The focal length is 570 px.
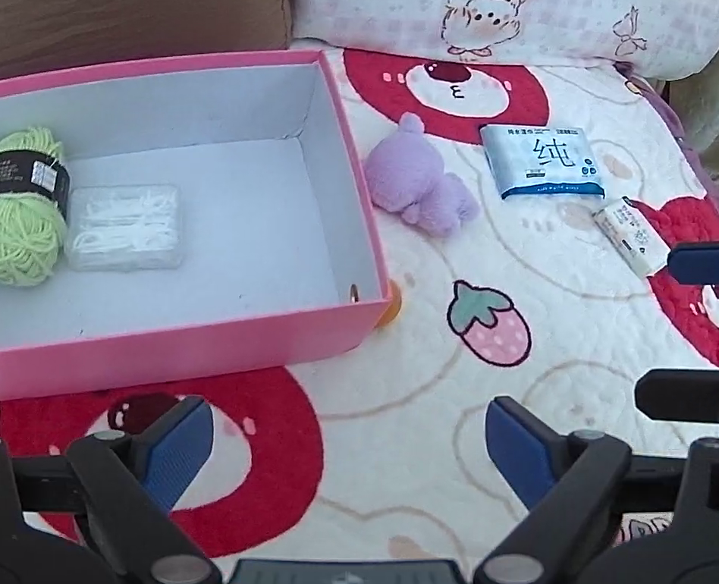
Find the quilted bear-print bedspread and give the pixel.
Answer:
(535, 399)

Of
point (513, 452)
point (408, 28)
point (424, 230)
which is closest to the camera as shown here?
point (513, 452)

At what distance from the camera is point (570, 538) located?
66 millimetres

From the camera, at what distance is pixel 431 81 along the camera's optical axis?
54.9 centimetres

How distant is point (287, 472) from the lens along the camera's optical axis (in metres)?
0.372

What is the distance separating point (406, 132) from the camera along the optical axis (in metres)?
0.481

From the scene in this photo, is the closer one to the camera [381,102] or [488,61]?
[381,102]

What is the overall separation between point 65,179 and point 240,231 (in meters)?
0.145

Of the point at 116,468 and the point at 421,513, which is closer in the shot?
the point at 116,468

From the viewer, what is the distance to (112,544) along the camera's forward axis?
0.210 feet

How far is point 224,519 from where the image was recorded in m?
0.346

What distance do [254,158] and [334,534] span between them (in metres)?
0.306

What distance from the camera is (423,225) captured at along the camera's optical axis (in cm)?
45.9

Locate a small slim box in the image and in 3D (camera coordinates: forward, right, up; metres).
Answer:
[631, 239], at (0.501, 0.262, 0.049)

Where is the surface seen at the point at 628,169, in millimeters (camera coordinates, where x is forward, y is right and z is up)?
(562, 296, 132)

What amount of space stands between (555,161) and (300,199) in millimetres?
250

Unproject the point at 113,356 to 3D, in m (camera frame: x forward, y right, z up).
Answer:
(0.304, -0.141, -0.038)

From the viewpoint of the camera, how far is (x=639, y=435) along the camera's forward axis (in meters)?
0.429

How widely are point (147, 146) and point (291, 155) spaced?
12.4cm
